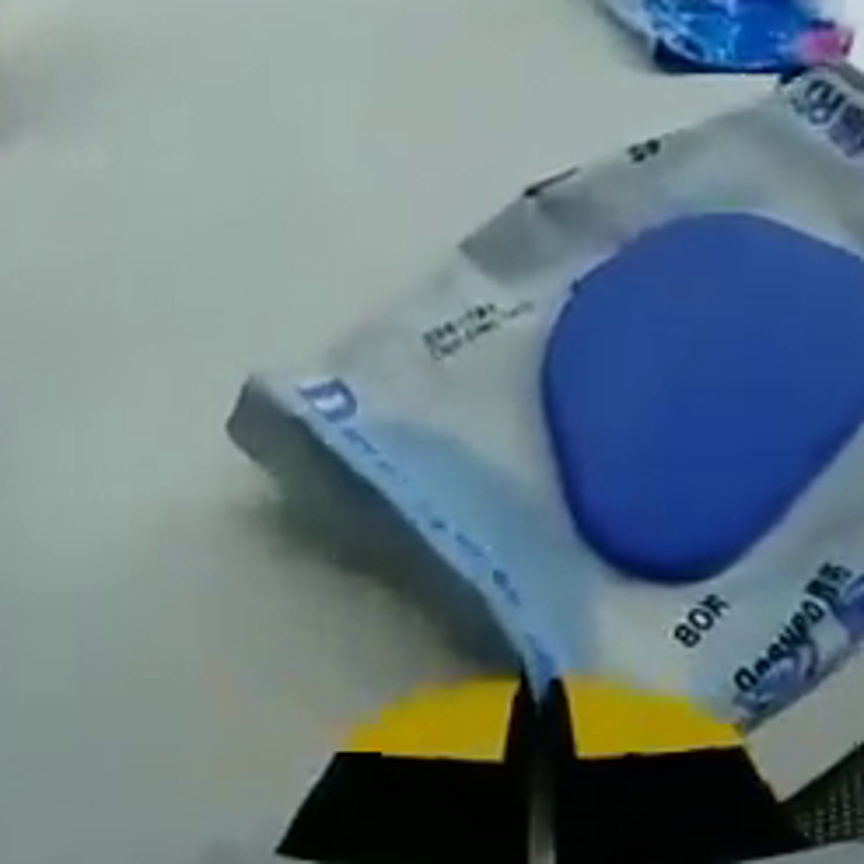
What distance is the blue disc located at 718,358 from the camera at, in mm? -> around 165 mm
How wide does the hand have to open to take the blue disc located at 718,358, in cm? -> around 7.0 cm
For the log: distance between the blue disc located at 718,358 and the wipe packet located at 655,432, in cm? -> around 2.5 cm
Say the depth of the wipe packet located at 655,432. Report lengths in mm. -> around 153 mm
